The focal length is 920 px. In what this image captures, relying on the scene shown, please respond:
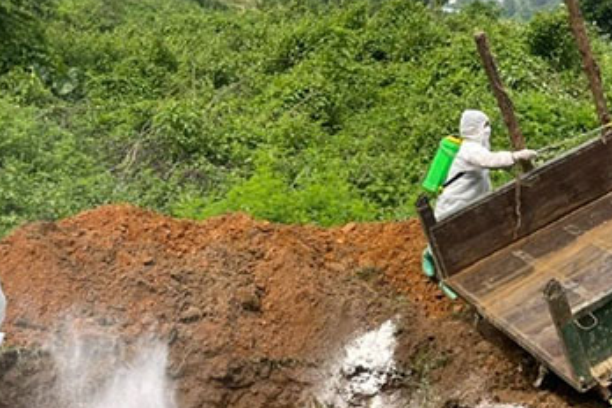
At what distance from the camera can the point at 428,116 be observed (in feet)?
38.6

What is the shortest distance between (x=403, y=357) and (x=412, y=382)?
0.18 meters

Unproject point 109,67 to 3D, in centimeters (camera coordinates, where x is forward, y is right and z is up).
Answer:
(1556, -335, 233)

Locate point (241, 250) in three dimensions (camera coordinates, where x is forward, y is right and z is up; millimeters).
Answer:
(7161, -494, -350)

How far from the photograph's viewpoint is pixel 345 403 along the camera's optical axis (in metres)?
6.01

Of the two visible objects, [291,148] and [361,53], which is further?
[361,53]

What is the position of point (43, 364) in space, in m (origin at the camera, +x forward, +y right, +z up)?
(5.79, -1.62, -0.98)

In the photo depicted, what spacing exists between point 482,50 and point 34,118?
6.57m

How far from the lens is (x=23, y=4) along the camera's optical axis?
49.9ft

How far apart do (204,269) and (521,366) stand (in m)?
2.35

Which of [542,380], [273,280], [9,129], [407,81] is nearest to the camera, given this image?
[542,380]

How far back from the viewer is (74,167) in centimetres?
1054

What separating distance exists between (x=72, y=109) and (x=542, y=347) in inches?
364

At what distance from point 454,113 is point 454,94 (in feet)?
3.22

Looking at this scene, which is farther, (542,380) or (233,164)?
(233,164)

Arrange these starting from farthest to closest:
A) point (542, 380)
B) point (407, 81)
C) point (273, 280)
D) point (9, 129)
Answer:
1. point (407, 81)
2. point (9, 129)
3. point (273, 280)
4. point (542, 380)

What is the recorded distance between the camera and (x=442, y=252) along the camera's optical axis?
6.31 metres

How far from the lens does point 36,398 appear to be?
5.65m

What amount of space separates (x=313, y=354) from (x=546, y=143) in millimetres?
5537

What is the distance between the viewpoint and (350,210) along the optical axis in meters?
9.35

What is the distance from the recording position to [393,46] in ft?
49.5

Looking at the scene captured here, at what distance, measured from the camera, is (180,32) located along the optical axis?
19.1 meters

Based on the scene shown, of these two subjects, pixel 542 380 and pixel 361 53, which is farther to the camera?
pixel 361 53
